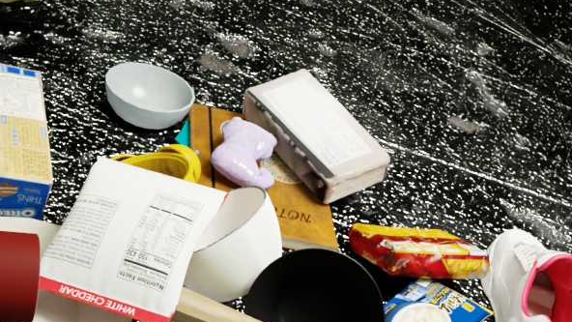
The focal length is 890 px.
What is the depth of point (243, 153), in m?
0.972
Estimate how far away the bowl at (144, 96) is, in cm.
104.5
